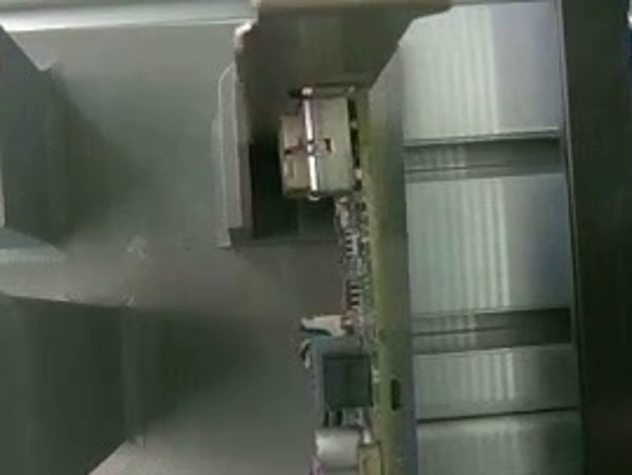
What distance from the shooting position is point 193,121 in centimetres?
21.1

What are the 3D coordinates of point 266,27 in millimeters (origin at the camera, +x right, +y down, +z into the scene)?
(-5, -21, 95)

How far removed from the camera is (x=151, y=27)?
214mm

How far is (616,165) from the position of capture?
199 mm

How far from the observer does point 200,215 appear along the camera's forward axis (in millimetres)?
209

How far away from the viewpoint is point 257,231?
0.632 ft

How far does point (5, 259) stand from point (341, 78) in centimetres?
11.4

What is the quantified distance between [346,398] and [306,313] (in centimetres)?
7.1

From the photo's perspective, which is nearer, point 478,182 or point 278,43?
point 278,43

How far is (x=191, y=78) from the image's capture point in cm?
21.2

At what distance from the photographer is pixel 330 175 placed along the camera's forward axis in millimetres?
131

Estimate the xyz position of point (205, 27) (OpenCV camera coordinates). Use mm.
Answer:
(-25, -46, 214)

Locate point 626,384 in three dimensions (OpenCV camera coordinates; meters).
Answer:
(0.066, 0.032, 0.196)

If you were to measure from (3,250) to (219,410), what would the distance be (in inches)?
2.33

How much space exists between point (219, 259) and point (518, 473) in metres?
0.085

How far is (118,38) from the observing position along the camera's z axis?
0.698 ft

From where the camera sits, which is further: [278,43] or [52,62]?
[52,62]

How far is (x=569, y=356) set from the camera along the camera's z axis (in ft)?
0.702

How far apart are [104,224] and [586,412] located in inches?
4.46
